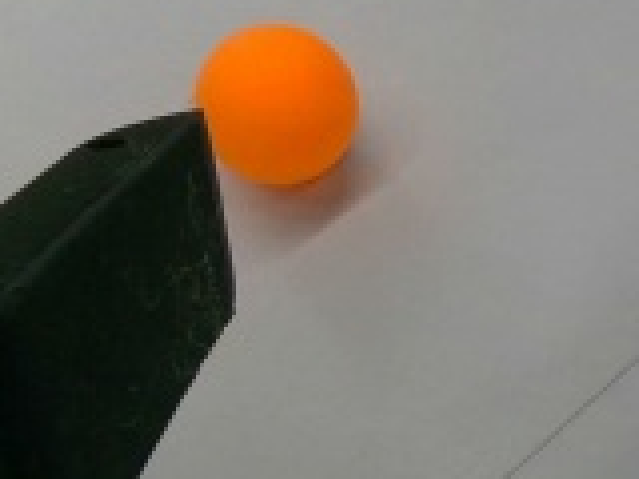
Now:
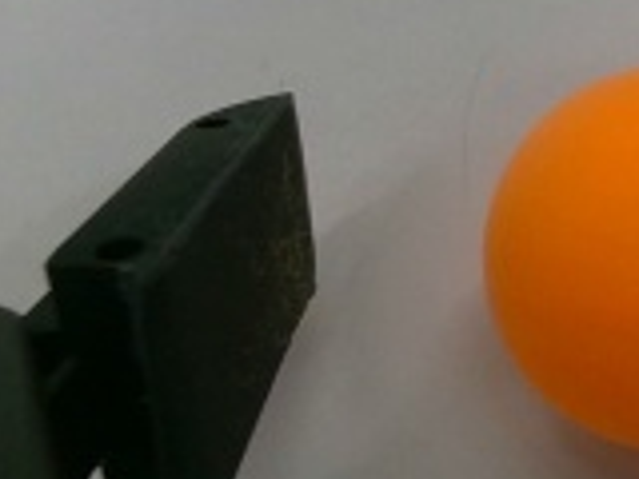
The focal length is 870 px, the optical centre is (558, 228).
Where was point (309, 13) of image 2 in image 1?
[147, 56]
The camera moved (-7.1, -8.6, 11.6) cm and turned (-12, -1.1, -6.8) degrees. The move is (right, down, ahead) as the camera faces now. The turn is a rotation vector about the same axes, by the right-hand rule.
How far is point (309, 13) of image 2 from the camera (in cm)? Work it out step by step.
Match in image 1: (147, 56)
Lens distortion: small
With the camera's turn undone = (147, 56) rotated by (12, 1.1, 6.8) degrees = (174, -193)
Disparity in y = -193 - 13 = -206 px
Pixels from centre = -193 - 228 = -421 px
Depth = (focal length * move down - pixels from centre * move ahead) / disparity = (870 * (-8.6) - (-421) * 11.6) / (-206) = (-7482 - (-4883.6)) / (-206) = -2598.4 / (-206) = 12.6 cm
